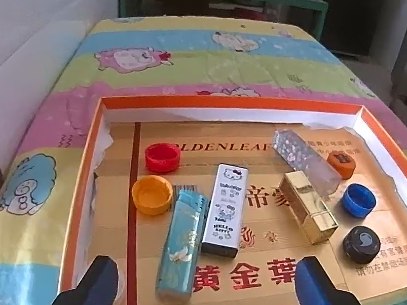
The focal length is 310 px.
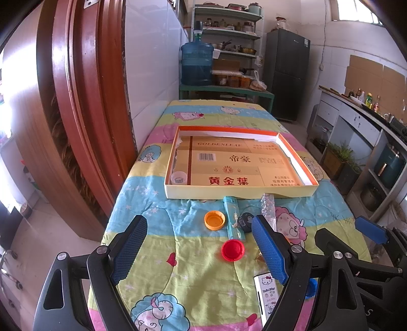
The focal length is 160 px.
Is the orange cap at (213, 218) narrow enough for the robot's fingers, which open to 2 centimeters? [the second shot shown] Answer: Nope
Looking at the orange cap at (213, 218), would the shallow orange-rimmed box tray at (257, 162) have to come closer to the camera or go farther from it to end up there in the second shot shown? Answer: Closer
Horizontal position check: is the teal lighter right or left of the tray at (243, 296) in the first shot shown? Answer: Left
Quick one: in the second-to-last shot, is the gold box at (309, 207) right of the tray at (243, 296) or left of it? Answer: Right
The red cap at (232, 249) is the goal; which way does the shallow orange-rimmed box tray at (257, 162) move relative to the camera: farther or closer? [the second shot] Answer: Closer
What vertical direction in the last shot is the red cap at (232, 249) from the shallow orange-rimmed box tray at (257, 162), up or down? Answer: Down
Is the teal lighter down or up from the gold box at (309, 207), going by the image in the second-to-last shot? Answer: Down
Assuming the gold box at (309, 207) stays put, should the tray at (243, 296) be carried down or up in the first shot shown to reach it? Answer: Up
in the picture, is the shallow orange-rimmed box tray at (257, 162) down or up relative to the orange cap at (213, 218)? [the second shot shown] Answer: Up
